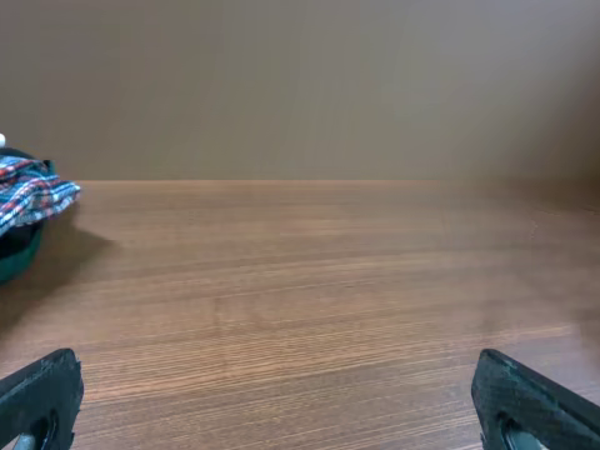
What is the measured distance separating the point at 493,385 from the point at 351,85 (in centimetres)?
57.7

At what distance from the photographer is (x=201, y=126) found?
57.5 centimetres

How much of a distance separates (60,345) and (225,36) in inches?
16.25

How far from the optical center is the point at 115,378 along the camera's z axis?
0.945ft

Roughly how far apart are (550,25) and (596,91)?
0.192m

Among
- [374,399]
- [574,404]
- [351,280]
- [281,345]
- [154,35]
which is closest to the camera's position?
[574,404]

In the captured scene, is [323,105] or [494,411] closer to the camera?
[494,411]

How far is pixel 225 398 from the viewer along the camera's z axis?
28.8 centimetres

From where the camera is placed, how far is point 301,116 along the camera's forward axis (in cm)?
61.3

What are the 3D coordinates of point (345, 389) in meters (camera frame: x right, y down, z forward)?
(0.034, 0.125, 0.311)

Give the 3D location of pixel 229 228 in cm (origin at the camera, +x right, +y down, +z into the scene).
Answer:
(-8.8, 0.4, 49.9)

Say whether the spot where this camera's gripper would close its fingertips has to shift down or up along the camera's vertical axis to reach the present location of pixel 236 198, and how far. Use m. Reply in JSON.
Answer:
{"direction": "up", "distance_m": 0.072}

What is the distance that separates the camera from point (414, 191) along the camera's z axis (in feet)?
2.262

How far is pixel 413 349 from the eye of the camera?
361mm

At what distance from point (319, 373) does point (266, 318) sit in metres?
0.073

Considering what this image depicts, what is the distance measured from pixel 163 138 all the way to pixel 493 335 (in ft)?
1.557

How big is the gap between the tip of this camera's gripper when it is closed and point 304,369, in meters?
0.241

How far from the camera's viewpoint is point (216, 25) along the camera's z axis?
1.681 ft

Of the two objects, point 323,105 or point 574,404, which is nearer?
point 574,404

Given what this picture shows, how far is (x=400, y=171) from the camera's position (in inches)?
28.49

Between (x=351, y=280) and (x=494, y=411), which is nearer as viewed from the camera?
(x=494, y=411)

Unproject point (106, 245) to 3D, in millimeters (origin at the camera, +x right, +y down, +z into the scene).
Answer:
(-210, 22, 430)

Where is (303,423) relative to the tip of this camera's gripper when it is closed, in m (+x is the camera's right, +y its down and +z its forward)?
(0.007, 0.104, 0.185)

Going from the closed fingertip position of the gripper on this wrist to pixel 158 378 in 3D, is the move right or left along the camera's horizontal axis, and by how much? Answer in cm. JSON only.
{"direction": "left", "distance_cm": 9.9}

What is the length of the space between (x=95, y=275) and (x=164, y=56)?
0.973ft

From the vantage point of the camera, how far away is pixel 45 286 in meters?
0.359

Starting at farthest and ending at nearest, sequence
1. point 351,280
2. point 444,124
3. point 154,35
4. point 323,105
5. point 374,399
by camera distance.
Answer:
point 444,124
point 323,105
point 154,35
point 351,280
point 374,399
